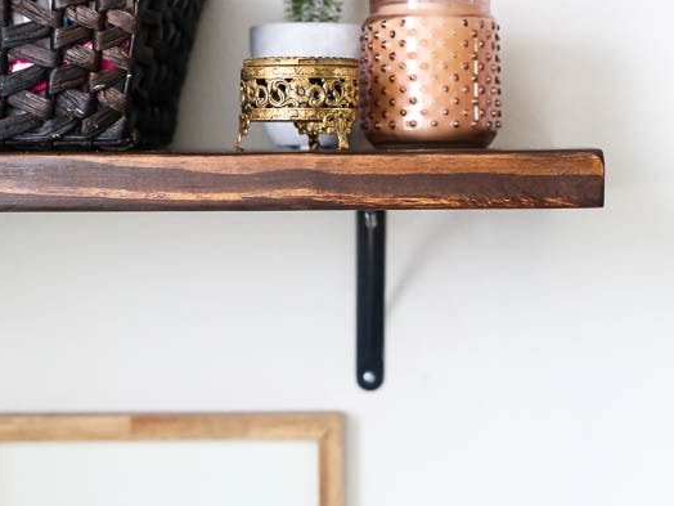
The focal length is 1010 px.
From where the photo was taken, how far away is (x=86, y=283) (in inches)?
31.0

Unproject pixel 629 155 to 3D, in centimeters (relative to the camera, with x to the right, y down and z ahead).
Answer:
(23, -8, 79)

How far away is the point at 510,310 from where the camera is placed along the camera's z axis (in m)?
0.80

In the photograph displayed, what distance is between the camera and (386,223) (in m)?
0.80

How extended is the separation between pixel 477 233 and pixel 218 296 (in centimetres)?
21

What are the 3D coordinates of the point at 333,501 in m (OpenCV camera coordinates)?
(0.00, 0.19, 0.79)

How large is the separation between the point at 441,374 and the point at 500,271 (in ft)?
0.31

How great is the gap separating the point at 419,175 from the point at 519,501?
1.13 feet

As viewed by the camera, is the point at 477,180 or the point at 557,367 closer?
the point at 477,180

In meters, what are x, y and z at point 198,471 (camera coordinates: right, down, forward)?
(-0.11, 0.17, 0.79)

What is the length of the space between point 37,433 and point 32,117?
28 cm

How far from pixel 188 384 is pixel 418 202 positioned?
0.97 ft

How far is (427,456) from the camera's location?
31.8 inches

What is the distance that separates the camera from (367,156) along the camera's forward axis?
579mm

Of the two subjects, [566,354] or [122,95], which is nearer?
[122,95]

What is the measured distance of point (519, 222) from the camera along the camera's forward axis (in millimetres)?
800

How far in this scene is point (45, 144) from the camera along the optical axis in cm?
61

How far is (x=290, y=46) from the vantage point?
68 centimetres

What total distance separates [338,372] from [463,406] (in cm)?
10

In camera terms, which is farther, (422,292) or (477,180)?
(422,292)

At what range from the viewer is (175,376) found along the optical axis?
79 centimetres
